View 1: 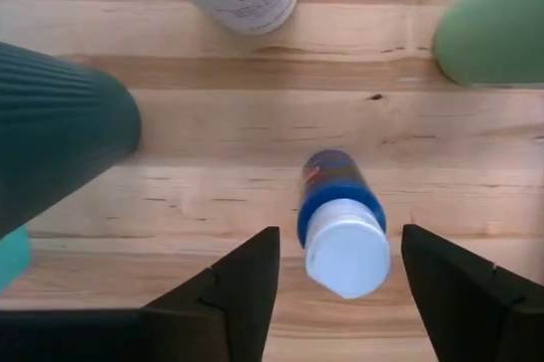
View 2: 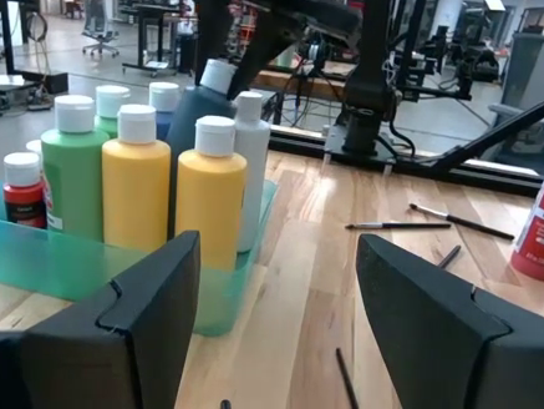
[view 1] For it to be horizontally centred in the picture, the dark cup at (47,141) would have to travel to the right.
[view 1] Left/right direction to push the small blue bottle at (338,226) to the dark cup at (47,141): left.
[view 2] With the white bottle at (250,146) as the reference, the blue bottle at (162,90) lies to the left in the picture.
